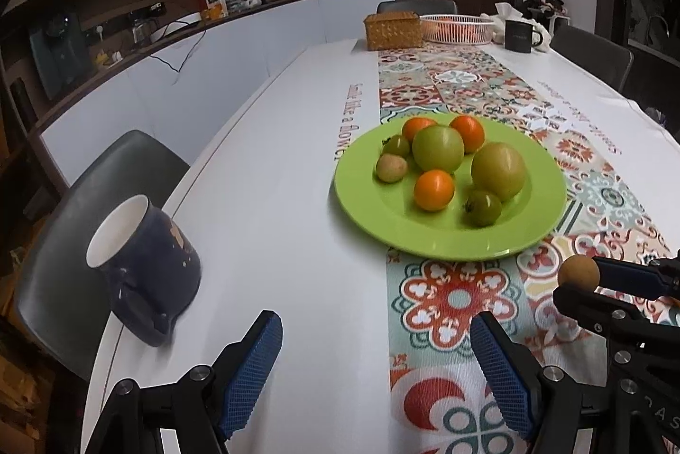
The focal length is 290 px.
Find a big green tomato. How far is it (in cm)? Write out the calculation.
Position in the image: (438, 145)
Edges: (411, 146), (464, 151)
Size in pixels = √((464 − 411)² + (151 − 146)²) = 53 px
Actual size ≈ 4.8 cm
Depth = focal length × actual size ÷ size in pixels = 290 × 4.8 ÷ 53 = 26.3 cm
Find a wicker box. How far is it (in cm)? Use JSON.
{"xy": [393, 29], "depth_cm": 64.9}
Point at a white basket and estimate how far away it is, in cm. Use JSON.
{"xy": [438, 27], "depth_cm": 68.3}
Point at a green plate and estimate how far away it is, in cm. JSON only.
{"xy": [385, 212], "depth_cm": 23.4}
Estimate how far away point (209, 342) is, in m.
0.19
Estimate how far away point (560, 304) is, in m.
0.13
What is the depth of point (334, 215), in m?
0.26
